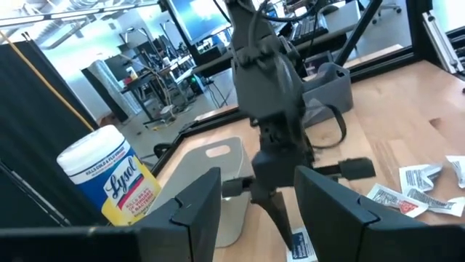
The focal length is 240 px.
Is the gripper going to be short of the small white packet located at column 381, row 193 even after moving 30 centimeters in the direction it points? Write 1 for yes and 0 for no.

0

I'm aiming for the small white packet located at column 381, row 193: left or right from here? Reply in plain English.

To reach the small white packet located at column 381, row 193, the hand has to go right.

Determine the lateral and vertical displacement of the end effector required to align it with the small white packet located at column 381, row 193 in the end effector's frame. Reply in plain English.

To line the gripper up with the small white packet located at column 381, row 193 in its own frame, it should move 18.1 centimeters to the right and 12.2 centimeters down.

